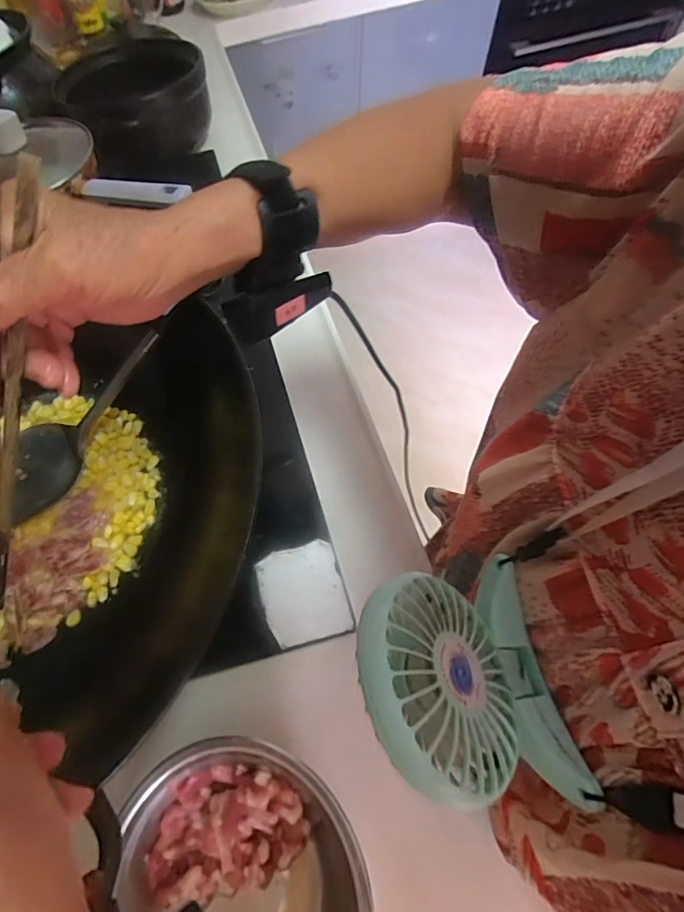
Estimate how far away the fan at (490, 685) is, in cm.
19.9
